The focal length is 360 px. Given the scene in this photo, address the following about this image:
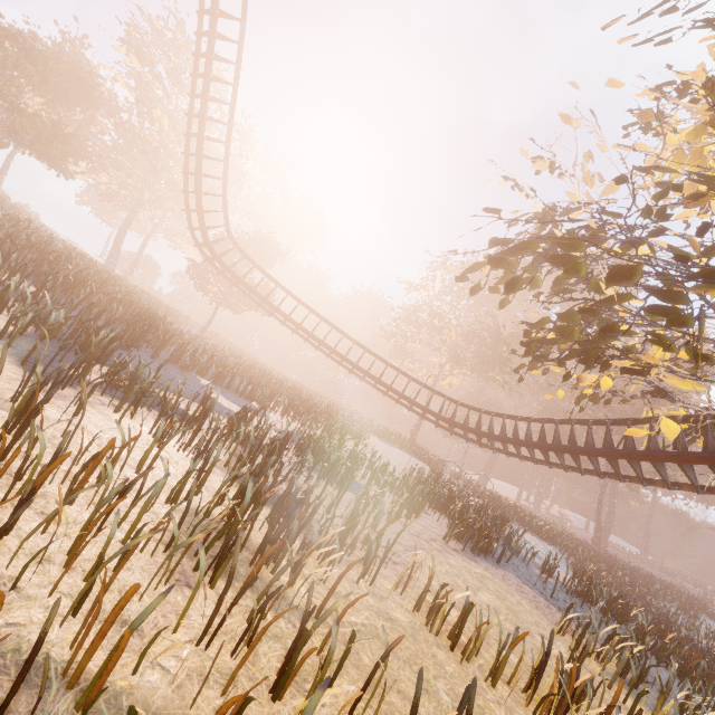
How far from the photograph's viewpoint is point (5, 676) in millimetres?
2707

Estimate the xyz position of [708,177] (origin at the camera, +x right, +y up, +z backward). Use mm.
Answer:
(7924, 4069, -8062)

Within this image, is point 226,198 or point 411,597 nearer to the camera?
point 411,597

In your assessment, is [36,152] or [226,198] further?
[36,152]

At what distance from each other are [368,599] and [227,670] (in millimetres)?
3309

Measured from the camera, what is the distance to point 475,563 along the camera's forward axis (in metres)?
11.7

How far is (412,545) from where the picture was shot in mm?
10258

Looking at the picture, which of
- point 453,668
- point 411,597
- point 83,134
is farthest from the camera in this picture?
point 83,134

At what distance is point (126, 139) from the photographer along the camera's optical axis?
3544 centimetres

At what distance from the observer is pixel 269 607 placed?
459 centimetres

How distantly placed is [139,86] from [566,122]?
39397mm

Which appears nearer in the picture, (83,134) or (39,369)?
(39,369)

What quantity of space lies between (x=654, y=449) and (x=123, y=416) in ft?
49.8

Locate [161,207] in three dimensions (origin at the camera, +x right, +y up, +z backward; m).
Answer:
(-22.95, 17.59, -41.84)

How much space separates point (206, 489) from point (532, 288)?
1007 centimetres

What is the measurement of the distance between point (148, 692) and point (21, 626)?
1225 mm

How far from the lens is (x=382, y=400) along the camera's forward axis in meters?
65.3

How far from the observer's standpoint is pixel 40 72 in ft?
80.5

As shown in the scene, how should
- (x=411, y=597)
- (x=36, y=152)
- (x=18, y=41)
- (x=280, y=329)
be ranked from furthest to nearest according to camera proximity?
1. (x=280, y=329)
2. (x=36, y=152)
3. (x=18, y=41)
4. (x=411, y=597)

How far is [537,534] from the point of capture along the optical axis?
1134 inches

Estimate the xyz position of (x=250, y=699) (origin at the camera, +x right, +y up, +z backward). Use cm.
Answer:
(-83, -266, -278)

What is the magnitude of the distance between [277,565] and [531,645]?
6.84m

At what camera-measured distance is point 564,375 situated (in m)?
8.73
